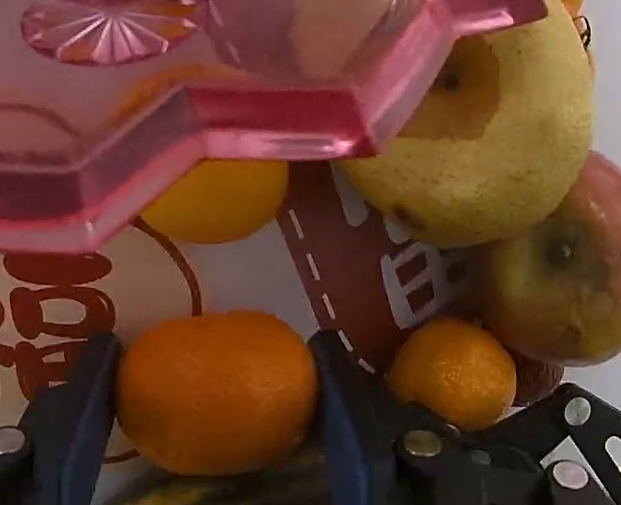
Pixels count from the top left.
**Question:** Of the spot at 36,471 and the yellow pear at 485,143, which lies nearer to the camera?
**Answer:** The spot at 36,471

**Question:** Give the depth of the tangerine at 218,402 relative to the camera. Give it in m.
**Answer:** About 0.096 meters

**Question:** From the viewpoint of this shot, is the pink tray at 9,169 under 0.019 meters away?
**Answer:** No

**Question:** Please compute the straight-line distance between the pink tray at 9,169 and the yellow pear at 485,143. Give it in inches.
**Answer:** About 3.3 inches

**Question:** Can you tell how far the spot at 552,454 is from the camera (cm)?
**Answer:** About 11.0 centimeters

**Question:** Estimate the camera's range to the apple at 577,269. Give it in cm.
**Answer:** About 12.4 centimeters

